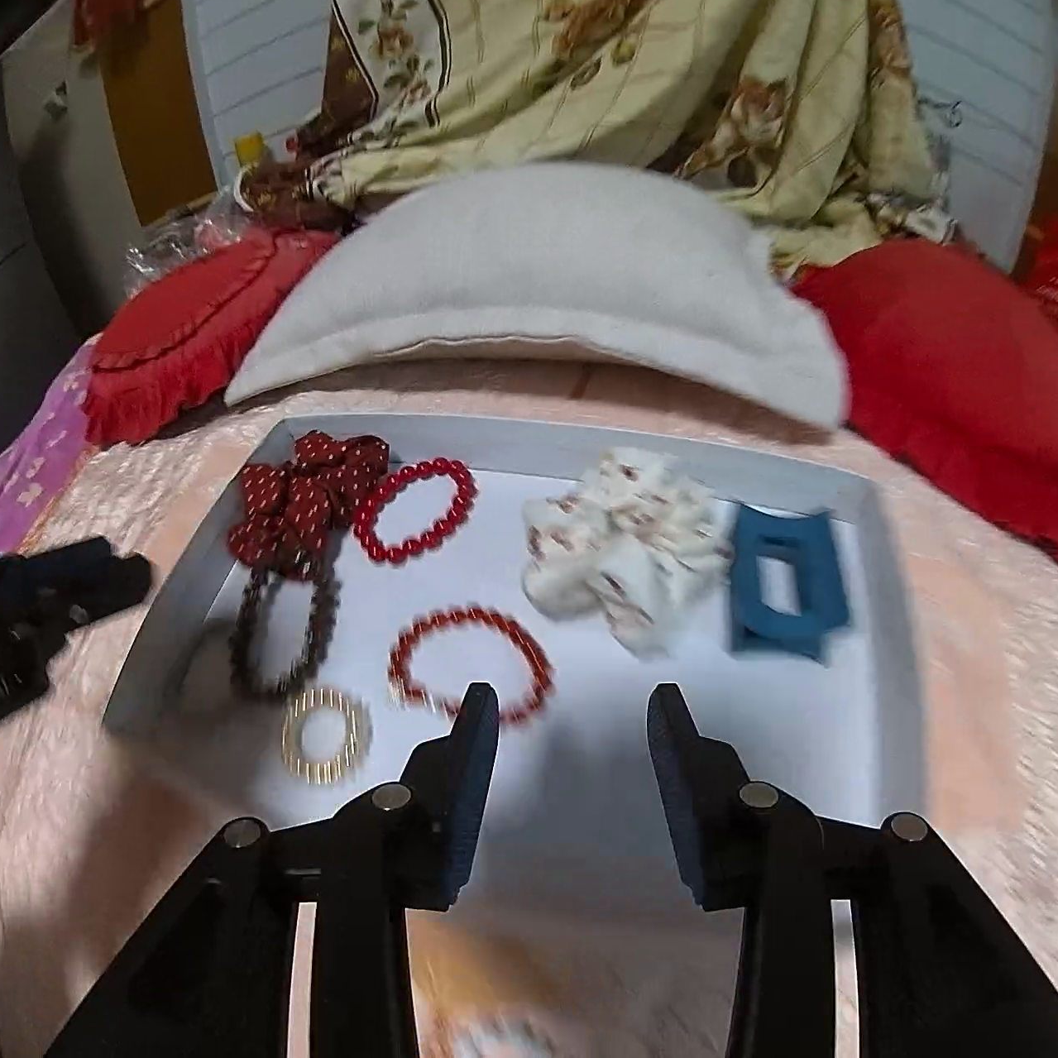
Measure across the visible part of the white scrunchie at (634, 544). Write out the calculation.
Actual size: about 6.5 cm
Opposite edges: (559, 498), (693, 602)
Size in pixels = sqrt((693 - 559)^2 + (602 - 498)^2) = 170 px
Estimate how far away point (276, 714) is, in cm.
19.0
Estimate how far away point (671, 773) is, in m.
0.09
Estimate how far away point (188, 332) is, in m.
0.30
